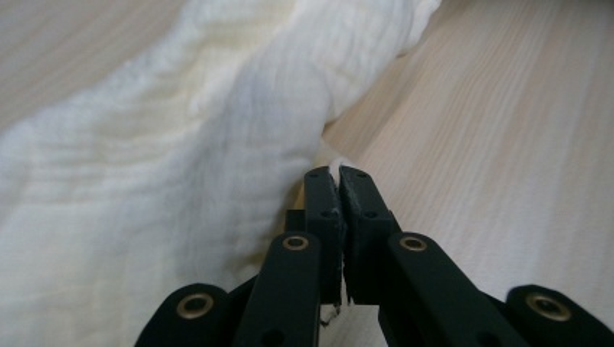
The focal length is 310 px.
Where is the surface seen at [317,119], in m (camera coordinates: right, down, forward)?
(0.005, -0.023, 0.133)

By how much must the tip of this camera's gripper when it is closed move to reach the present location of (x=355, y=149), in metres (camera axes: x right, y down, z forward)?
(0.011, -0.017, 0.027)

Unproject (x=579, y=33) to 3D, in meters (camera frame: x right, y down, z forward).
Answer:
(0.158, -0.080, 0.179)

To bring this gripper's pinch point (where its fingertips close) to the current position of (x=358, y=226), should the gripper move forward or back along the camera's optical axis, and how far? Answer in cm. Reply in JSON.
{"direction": "back", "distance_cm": 3.6}

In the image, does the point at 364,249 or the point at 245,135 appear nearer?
the point at 364,249

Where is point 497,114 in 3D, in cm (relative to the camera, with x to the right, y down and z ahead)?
(9.3, -2.8, 15.0)

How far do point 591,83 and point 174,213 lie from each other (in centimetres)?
21.0

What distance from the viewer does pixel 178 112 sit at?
13.5 cm

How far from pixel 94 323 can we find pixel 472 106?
0.597 feet

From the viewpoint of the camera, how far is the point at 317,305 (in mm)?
58

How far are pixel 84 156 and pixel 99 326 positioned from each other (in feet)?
0.20

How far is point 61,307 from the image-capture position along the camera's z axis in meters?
0.11

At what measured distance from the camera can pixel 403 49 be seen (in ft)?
0.54

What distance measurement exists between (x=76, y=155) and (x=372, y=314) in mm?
124

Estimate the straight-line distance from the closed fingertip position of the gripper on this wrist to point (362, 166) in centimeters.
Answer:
2.8

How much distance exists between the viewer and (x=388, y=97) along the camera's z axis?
0.15 m

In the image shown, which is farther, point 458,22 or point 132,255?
point 458,22

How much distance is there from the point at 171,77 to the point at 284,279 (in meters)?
0.12

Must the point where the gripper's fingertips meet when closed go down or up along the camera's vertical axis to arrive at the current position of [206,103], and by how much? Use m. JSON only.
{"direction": "up", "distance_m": 0.037}

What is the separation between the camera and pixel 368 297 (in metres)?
0.08

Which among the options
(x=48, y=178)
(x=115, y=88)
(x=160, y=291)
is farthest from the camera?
(x=115, y=88)

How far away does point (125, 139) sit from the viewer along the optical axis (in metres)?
0.12

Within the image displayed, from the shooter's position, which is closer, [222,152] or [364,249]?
[364,249]

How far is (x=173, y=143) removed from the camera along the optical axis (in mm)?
124

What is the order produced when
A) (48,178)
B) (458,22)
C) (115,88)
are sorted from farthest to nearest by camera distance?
(458,22), (115,88), (48,178)

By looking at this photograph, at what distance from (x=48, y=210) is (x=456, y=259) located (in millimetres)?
153

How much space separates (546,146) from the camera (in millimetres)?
143
